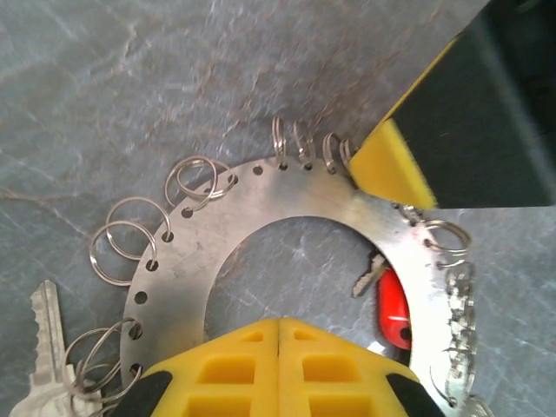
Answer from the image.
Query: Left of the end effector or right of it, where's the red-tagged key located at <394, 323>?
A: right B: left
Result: A
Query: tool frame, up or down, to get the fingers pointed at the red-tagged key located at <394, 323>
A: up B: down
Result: B
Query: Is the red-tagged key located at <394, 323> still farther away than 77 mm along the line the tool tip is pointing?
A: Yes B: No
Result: B
